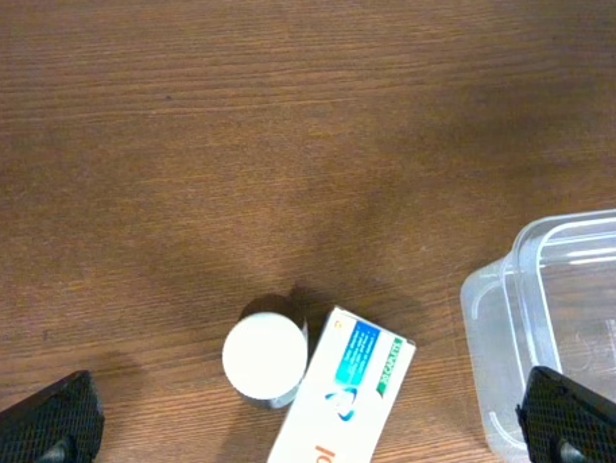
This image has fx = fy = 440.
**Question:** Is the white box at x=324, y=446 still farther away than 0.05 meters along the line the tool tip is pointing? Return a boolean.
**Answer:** true

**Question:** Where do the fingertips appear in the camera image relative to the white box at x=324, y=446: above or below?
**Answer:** above

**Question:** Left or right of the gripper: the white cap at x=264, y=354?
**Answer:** left

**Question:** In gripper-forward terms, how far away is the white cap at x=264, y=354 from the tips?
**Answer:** around 0.049 meters

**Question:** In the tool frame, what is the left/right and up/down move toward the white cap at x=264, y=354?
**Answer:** left: 0.017 meters, down: 0.032 meters

